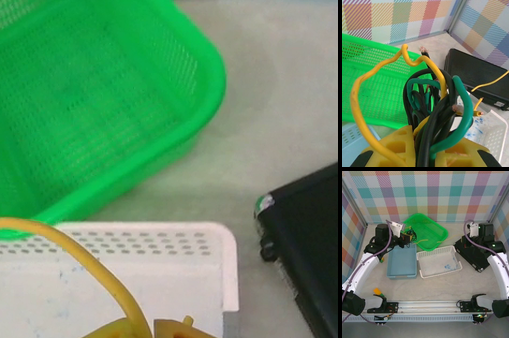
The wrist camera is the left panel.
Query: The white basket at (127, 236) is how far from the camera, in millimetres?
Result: Seen from the camera, the white basket at (127, 236) lies at a depth of 350 millimetres.
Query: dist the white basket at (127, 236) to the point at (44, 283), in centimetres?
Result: Going straight from the white basket at (127, 236) to the point at (44, 283) covers 12.2 centimetres.
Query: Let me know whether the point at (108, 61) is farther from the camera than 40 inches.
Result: no
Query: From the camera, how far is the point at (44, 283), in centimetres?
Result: Seen from the camera, the point at (44, 283) lies at a depth of 40.9 centimetres.
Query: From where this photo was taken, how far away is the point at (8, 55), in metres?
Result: The point at (8, 55) sits 0.557 metres from the camera.
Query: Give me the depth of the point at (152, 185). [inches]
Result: Along the camera's viewing axis, the point at (152, 185) is 17.2 inches out.
